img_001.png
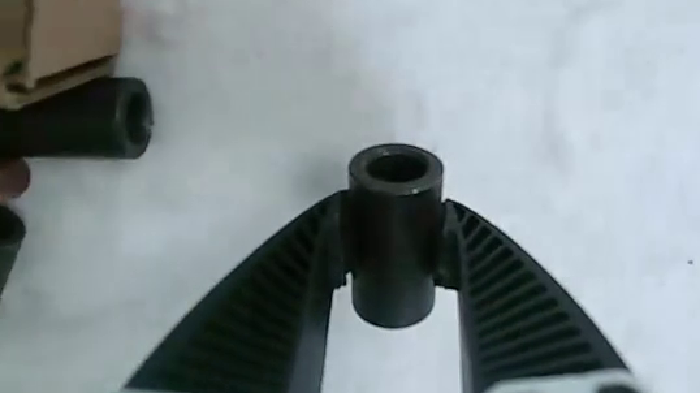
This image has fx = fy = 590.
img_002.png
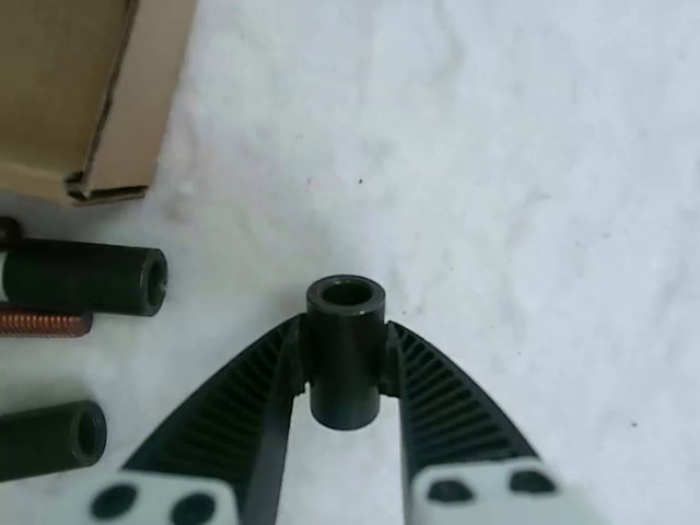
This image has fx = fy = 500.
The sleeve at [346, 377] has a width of 1.8 centimeters.
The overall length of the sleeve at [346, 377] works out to 3.9 centimeters.
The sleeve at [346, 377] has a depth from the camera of 11.9 centimeters.
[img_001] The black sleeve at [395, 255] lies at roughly 12.1 centimeters from the camera.
